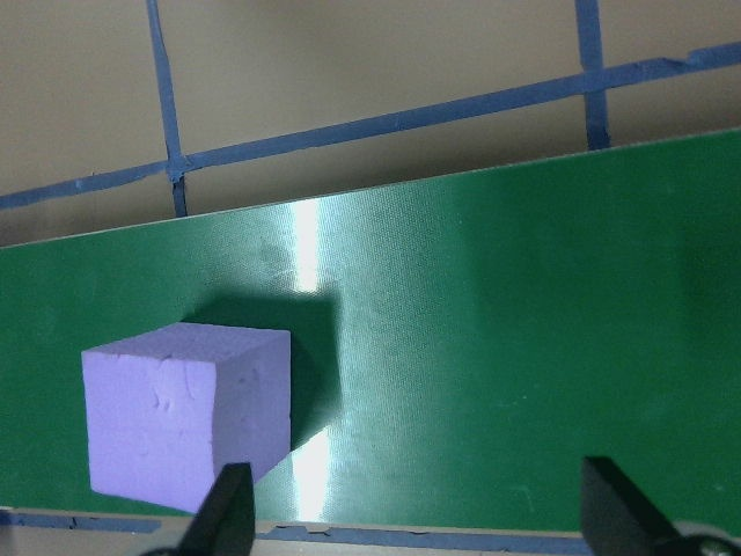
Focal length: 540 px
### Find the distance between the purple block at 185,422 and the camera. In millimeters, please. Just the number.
204

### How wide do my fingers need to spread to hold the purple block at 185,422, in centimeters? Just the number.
8.4

